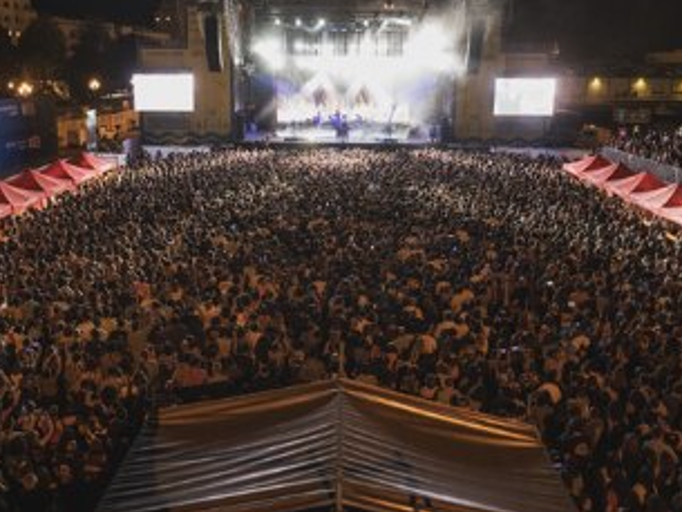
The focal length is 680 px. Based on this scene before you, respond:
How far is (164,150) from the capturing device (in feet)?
103

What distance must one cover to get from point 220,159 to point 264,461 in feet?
69.6

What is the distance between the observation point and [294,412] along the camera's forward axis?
516cm

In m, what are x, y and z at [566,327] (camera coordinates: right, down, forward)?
(3.08, 0.94, 9.45)

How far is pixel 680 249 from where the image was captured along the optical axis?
517 inches

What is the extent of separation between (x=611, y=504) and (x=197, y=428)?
11.7 feet

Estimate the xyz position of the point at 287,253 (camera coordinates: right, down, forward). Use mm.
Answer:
(-998, -78, 12767)

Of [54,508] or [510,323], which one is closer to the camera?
[54,508]

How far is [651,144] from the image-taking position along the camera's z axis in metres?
27.3

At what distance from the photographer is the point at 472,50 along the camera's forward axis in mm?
32526

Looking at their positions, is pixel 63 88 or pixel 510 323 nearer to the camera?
pixel 510 323

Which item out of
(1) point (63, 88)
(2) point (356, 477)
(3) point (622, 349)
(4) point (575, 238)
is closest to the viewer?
(2) point (356, 477)

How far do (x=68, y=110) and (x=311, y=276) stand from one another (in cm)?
3767

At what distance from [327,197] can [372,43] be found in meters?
24.0

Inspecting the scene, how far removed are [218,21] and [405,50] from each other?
11.9 meters

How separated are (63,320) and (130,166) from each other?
1613 cm

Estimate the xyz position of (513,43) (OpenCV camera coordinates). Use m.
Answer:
(9.19, -11.37, 35.27)

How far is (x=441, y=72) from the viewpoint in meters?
36.0

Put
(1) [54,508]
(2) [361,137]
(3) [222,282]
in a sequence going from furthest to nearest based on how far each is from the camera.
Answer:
(2) [361,137] → (3) [222,282] → (1) [54,508]

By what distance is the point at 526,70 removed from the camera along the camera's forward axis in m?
34.4

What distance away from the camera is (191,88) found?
3327 cm

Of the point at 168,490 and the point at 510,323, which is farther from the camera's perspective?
the point at 510,323

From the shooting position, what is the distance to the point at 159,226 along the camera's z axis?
14.6m
